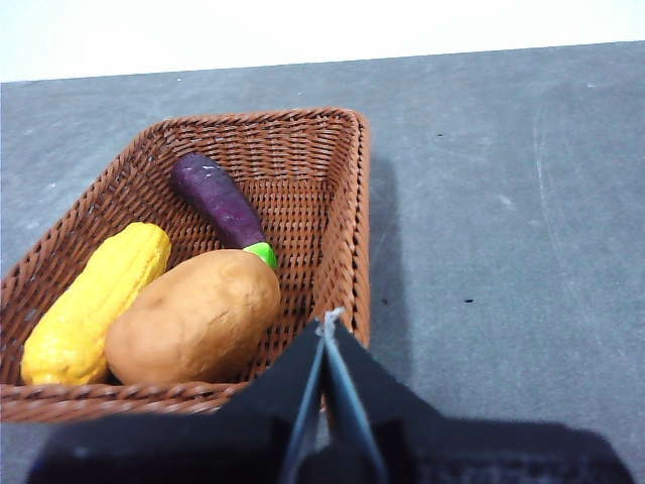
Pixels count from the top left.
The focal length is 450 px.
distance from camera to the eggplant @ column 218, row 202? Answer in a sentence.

The z-distance from the camera to the eggplant @ column 218, row 202 is 12.3 inches.

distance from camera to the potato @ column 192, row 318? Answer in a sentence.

The z-distance from the camera to the potato @ column 192, row 318 is 8.1 inches.

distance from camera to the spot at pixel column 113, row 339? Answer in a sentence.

The z-distance from the camera to the spot at pixel column 113, row 339 is 8.1 inches.

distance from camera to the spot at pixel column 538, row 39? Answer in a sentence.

The z-distance from the camera to the spot at pixel column 538, row 39 is 26.3 inches.

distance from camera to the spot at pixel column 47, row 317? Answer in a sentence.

The z-distance from the camera to the spot at pixel column 47, row 317 is 8.8 inches.

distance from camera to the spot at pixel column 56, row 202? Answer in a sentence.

The z-distance from the camera to the spot at pixel column 56, row 202 is 17.0 inches.

